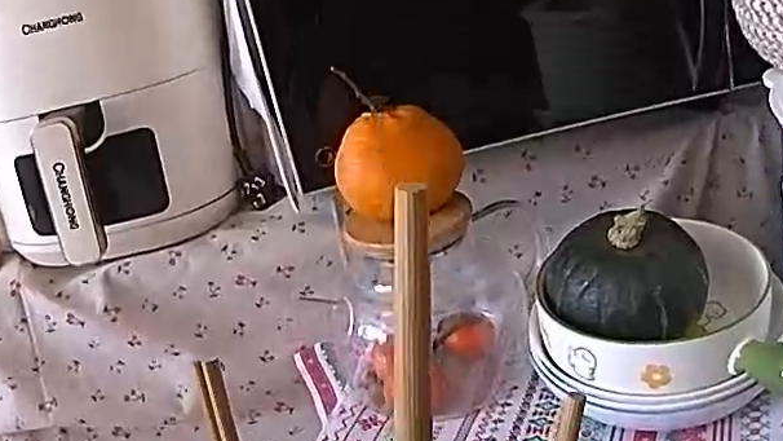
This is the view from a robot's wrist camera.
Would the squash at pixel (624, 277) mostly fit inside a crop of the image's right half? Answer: yes
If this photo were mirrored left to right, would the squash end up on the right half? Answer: no
